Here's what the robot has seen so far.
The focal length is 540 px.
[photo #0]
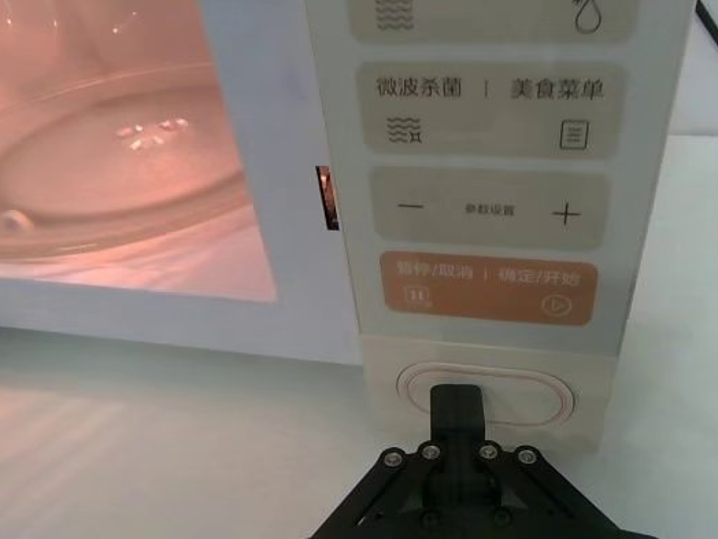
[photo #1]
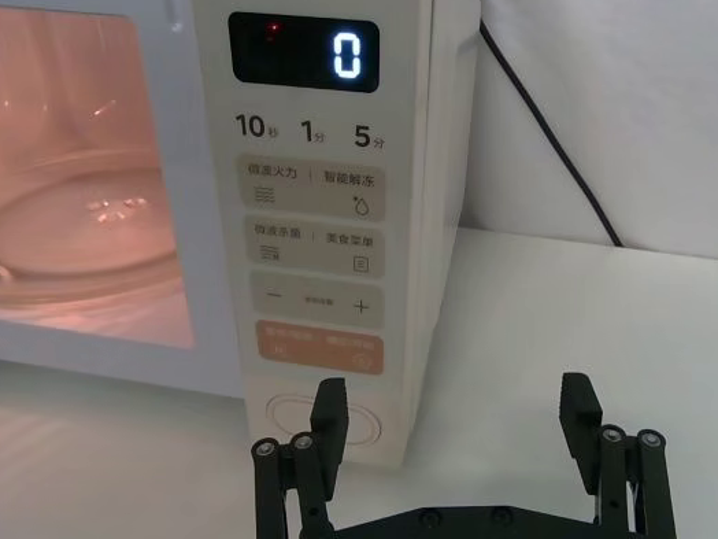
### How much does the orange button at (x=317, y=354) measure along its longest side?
6 cm

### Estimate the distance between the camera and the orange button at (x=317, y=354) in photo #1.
24 cm

